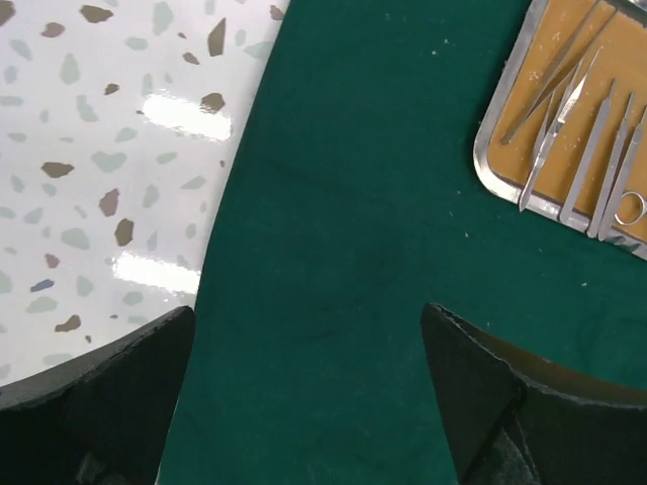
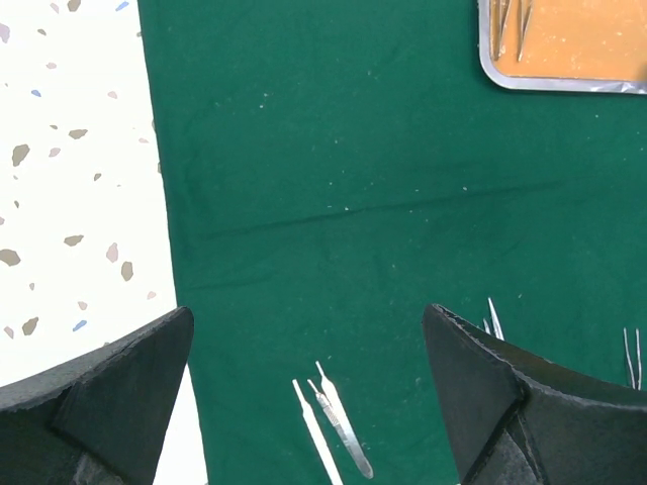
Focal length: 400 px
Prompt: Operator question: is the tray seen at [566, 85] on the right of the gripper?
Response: yep

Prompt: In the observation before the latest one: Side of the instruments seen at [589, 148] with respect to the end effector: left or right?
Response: Confirmed: right.

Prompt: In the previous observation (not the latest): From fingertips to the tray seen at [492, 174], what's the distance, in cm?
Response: That's about 23.1 cm.

